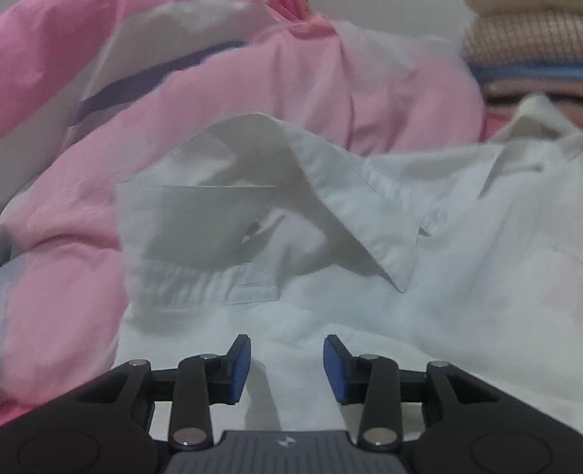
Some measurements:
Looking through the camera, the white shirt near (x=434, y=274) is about 21.3 cm away.
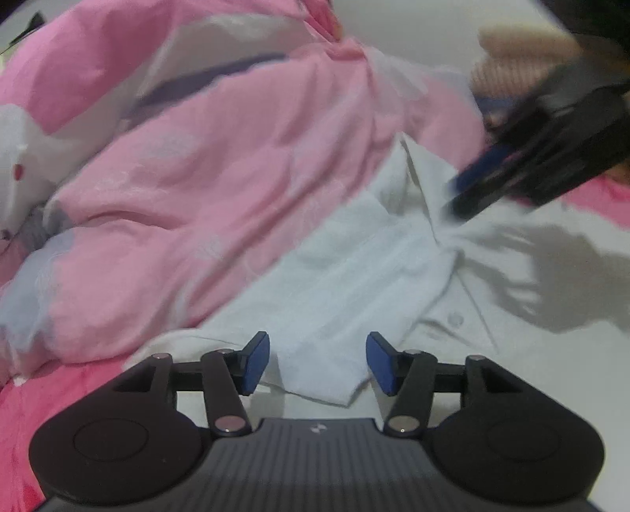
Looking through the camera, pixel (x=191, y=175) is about 24.4 cm away.
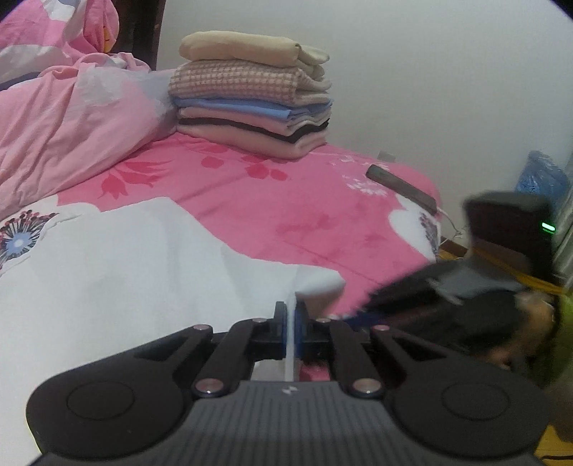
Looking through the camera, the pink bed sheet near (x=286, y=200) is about 36.7 cm away.
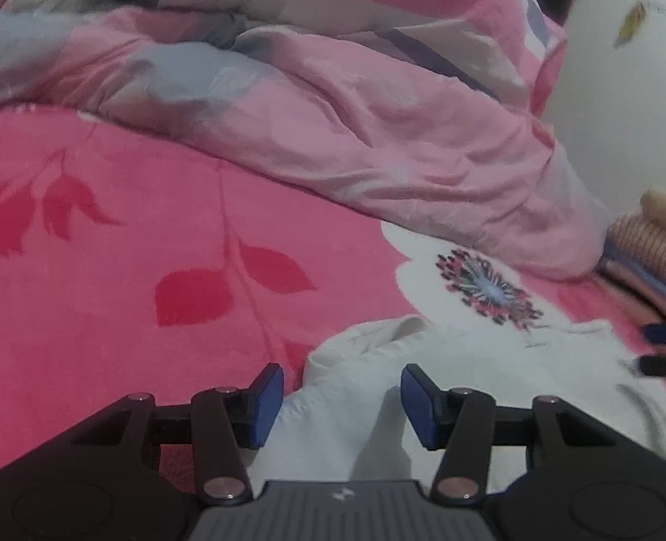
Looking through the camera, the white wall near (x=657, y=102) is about 113.7 cm away.
